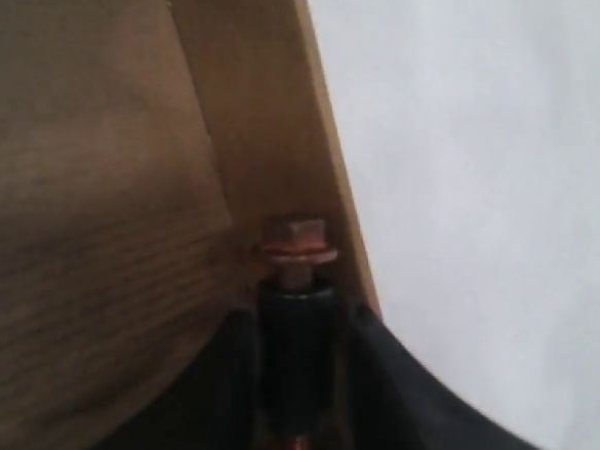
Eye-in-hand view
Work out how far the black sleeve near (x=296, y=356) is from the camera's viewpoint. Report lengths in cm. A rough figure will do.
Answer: 11 centimeters
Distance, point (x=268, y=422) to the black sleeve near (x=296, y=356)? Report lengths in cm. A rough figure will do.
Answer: 2 centimeters
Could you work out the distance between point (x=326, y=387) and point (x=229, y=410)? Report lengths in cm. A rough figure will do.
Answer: 3 centimeters
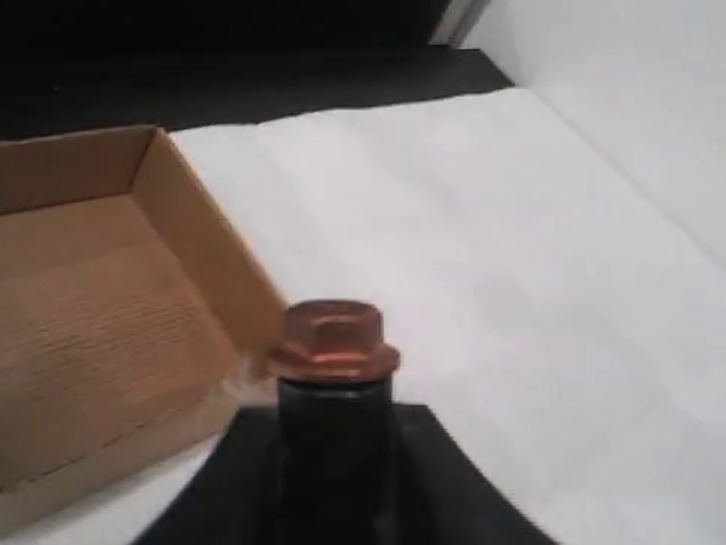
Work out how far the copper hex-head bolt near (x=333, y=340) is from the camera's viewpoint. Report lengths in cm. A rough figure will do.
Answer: 10 centimeters
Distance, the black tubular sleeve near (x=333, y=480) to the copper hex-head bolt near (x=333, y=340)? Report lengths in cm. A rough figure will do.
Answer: 2 centimeters
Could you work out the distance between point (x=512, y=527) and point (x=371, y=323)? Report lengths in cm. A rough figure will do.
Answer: 4 centimeters
